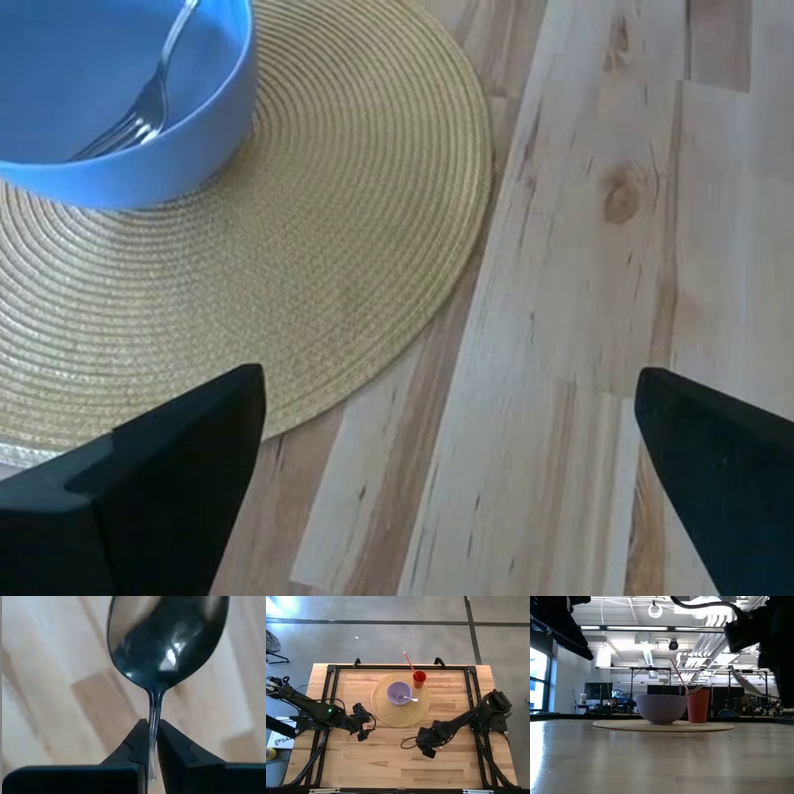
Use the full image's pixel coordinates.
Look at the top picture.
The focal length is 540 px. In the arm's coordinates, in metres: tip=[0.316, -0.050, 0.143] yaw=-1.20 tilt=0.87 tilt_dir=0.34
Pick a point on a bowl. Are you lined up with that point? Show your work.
Bowl: at (88, 83)
Going straight down, the gripper lands at: (429, 510)
Error right in the picture ≈ -0.188 m
Error up in the picture ≈ 0.219 m
Picture right, in the arm's axes = (cos(yaw), sin(yaw)) = (cos(-1.20), sin(-1.20)) = (0.362, -0.932)
Picture up, in the arm's axes = (-sin(yaw), cos(yaw)) = (0.932, 0.362)
Move = error right * picture right + error up * picture up = -0.188 * (0.362, -0.932) + 0.219 * (0.932, 0.362) = (0.136, 0.254) m
Goal = tip + move = (0.316, -0.050) + (0.136, 0.254) = (0.452, 0.204) m
Distance to move = sqrt(0.136^2 + 0.254^2) = 0.288 m
Lined up (within 0.02 m)? 0.288 >= 0.02, so no
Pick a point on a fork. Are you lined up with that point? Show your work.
Fork: at (143, 108)
Going straight down, the gripper lands at: (429, 510)
Error right in the picture ≈ -0.160 m
Error up in the picture ≈ 0.211 m
Picture right, in the arm's axes = (cos(yaw), sin(yaw)) = (cos(-1.20), sin(-1.20)) = (0.362, -0.932)
Picture up, in the arm's axes = (-sin(yaw), cos(yaw)) = (0.932, 0.362)
Move = error right * picture right + error up * picture up = -0.160 * (0.362, -0.932) + 0.211 * (0.932, 0.362) = (0.139, 0.226) m
Goal = tip + move = (0.316, -0.050) + (0.139, 0.226) = (0.455, 0.176) m
Distance to move = sqrt(0.139^2 + 0.226^2) = 0.265 m
Lined up (within 0.02 m)? 0.265 >= 0.02, so no
